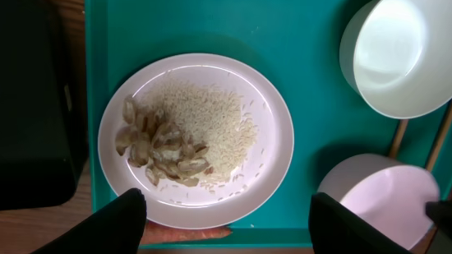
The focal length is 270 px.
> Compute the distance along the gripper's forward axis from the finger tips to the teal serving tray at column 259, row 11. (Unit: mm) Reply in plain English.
Moving straight along its axis, the tool tip reaches the level of the teal serving tray at column 259, row 11 after 184 mm.
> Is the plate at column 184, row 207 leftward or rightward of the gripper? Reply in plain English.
Compared with the jaws, the plate at column 184, row 207 is off to the left.
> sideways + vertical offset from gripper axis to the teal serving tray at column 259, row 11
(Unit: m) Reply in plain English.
In the end effector's frame, pointing the fingers straight at the teal serving tray at column 259, row 11 calls for a shift of 0.028 m to the right and 0.044 m up.
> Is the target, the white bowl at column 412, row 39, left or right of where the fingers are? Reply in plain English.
Relative to the gripper, the white bowl at column 412, row 39 is on the right.
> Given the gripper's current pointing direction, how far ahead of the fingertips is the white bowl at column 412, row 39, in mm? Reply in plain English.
The fingertips would draw level with the white bowl at column 412, row 39 after a forward move of 197 mm.
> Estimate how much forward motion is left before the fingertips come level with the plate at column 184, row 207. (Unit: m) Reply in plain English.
The forward offset of the plate at column 184, row 207 from the gripper's fingertips along the gripper's axis is 0.143 m.
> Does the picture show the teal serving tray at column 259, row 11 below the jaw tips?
No.
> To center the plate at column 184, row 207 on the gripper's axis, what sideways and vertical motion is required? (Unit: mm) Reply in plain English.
In the gripper frame, pointing the fingers straight at the plate at column 184, row 207 calls for a shift of 48 mm to the left and 154 mm down.
